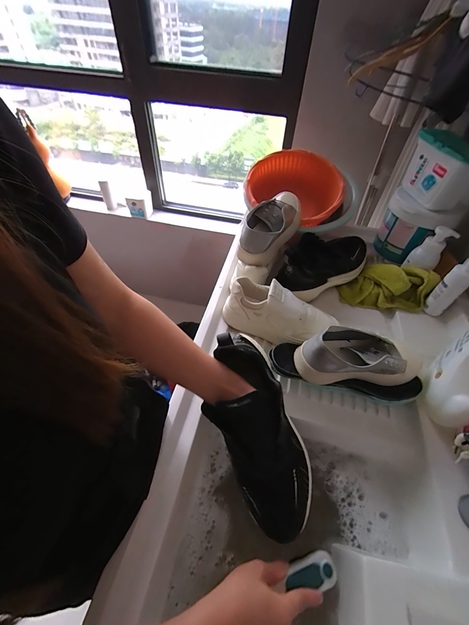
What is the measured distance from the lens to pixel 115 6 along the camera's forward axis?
3.072 feet

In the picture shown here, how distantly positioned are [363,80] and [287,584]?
105.2 cm

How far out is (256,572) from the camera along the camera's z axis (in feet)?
1.098

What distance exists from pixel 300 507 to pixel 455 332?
51.9cm

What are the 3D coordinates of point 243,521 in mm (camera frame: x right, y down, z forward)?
(15, 354, 449)

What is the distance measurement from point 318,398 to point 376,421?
113 mm

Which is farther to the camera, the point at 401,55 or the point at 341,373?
the point at 401,55

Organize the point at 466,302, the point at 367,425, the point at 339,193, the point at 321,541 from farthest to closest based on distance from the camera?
the point at 339,193 > the point at 466,302 > the point at 367,425 > the point at 321,541

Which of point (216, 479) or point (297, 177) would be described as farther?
point (297, 177)

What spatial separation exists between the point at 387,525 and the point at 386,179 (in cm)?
100.8

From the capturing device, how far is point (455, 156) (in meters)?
0.582

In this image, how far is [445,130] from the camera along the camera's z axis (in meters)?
0.662

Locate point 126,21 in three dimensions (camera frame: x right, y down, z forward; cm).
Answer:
(-38.9, -104.7, 95.5)

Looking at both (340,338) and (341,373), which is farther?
(340,338)

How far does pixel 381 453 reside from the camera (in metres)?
0.493

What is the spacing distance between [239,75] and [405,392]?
1.216 metres

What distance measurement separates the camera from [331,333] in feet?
1.669

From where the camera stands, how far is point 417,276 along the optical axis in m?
0.677

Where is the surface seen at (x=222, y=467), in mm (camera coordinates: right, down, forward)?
(-22, 288, 495)

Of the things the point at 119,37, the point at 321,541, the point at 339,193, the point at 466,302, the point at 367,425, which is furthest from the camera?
the point at 119,37

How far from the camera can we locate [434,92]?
0.614 m

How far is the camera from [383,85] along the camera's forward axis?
0.706 metres

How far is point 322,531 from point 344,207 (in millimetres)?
778
